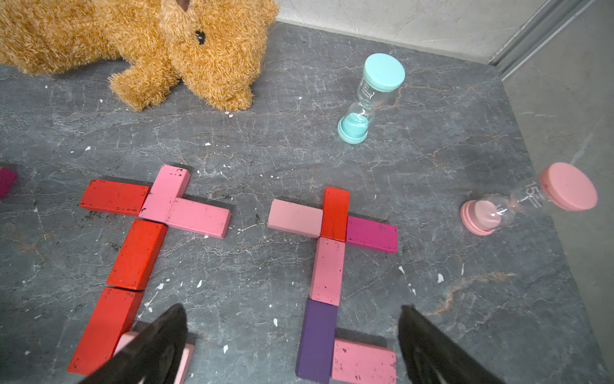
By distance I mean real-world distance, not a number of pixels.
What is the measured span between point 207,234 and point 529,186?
1.078 ft

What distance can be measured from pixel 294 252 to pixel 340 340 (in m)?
0.09

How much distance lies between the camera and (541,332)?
24.3 centimetres

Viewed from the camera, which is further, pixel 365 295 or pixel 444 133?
pixel 444 133

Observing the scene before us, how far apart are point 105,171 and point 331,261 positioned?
0.28 metres

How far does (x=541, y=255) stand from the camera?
0.910ft

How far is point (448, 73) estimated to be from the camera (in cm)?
38.7

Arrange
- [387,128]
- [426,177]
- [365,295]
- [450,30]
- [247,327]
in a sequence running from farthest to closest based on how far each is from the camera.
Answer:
[450,30] > [387,128] > [426,177] > [365,295] > [247,327]

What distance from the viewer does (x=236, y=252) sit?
23.5 cm

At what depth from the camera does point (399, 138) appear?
12.61 inches

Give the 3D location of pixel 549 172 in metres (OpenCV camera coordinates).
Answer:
(0.233, -0.017, 0.197)

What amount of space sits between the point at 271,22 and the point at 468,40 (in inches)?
15.64

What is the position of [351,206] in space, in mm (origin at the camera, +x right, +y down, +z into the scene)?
(71, 17, 271)

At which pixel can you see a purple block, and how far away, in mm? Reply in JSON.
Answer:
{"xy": [317, 338], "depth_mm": 202}

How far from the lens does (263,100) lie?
31.5 cm

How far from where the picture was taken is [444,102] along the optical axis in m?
0.36

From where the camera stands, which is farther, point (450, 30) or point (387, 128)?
point (450, 30)

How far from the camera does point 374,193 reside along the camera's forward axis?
11.08 inches
